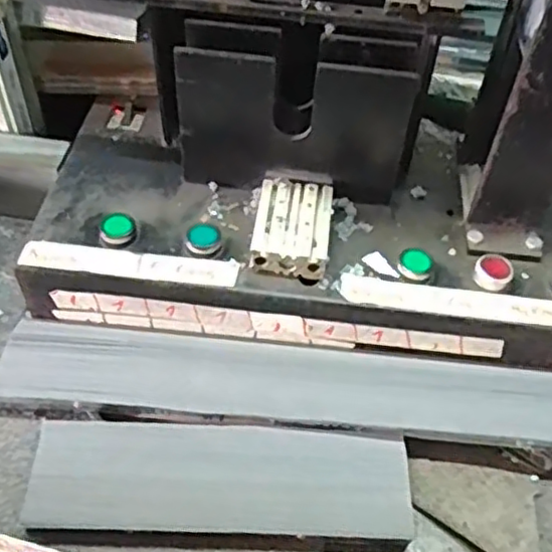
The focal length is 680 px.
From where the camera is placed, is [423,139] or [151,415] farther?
[423,139]

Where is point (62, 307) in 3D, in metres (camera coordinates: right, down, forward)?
(-0.173, 0.025, 0.552)

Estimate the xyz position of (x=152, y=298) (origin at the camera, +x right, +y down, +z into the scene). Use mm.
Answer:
(-97, 17, 532)

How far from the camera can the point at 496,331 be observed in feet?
1.676

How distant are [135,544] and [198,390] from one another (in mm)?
116

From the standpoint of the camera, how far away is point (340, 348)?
0.549 meters

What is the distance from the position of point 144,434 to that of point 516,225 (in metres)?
0.337

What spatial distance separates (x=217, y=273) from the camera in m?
0.527

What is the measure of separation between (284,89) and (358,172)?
9.4 cm

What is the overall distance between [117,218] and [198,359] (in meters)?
0.130

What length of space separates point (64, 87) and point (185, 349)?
0.985 feet

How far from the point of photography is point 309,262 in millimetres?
516

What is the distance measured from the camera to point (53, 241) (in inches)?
21.35

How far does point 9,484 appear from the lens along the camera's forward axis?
0.494m

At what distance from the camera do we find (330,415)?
0.509 m

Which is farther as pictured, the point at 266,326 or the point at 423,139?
the point at 423,139

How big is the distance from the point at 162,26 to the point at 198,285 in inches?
8.25

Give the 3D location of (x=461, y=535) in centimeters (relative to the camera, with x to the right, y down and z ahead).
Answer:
(13.0, 18.3, 47.9)

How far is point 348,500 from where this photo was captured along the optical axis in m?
0.484

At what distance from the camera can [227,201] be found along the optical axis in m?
0.576

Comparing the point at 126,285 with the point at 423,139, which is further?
the point at 423,139
